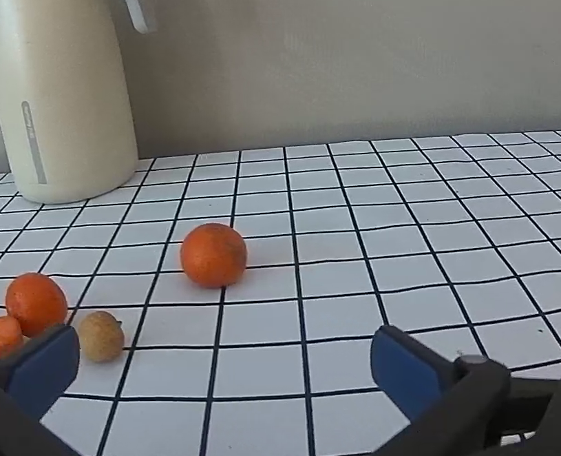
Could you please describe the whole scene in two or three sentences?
Several orange fruits and a small tan, roundish fruit rest on a white surface with a black grid pattern. A cream-coloured jug stands at the back left against a plain greyish wall. Two dark gripper fingers with blue pads reach in from the bottom corners.
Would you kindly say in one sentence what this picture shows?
The picture shows a robot gripper's view of some small fruits and a cream-coloured jug on a white surface with black grid lines.
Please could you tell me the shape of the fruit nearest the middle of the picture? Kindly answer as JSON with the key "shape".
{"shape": "round"}
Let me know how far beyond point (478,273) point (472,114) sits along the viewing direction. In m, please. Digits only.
0.249
